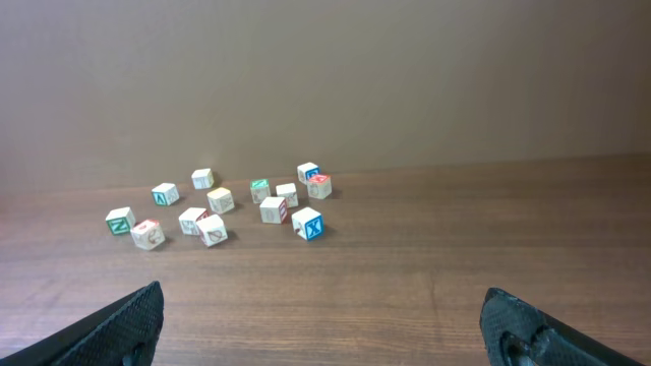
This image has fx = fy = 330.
the spot at pixel x=439, y=148 depth estimate = 24.0 inches
the spot at pixel x=334, y=187 distance from viewpoint = 23.2 inches
the spot at pixel x=40, y=249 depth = 19.9 inches
camera depth of the spot at pixel x=142, y=167 = 26.6 inches
closest to lens, the spot at pixel x=358, y=142 or the spot at pixel x=386, y=258 = the spot at pixel x=386, y=258
